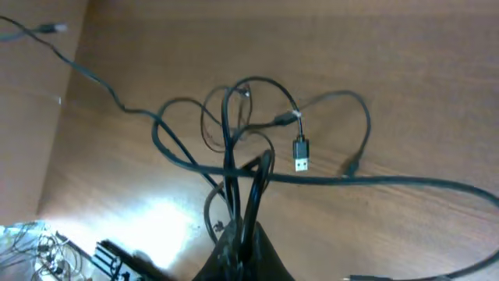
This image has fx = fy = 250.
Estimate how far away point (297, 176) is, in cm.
43.0
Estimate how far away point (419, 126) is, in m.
0.364
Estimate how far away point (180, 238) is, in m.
0.540
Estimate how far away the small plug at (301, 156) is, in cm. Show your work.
Real size ≈ 6.1 cm
Opposite edges: (301, 136), (301, 171)
Apparent size = 171 − 136 = 35 px
Depth = focal length × real size / apparent size = 250 × 6.1 / 35 = 43.6 cm
